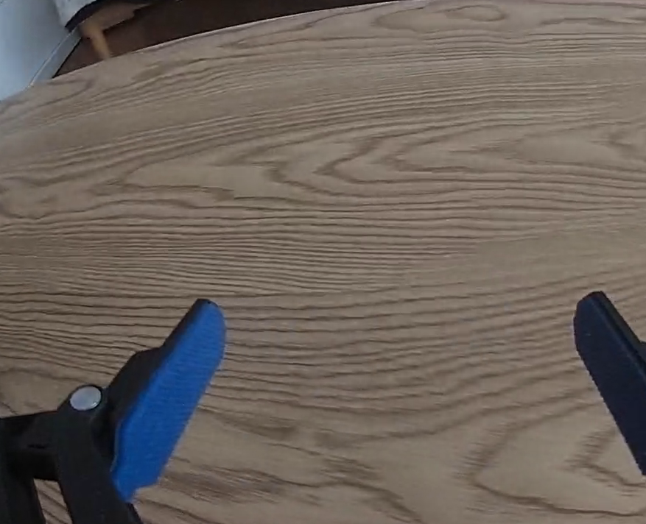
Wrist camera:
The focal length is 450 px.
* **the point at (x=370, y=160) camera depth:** 28 cm
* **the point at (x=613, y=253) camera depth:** 20 cm
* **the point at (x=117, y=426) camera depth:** 7 cm
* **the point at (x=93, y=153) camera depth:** 36 cm
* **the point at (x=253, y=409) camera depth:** 21 cm
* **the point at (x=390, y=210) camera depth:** 25 cm
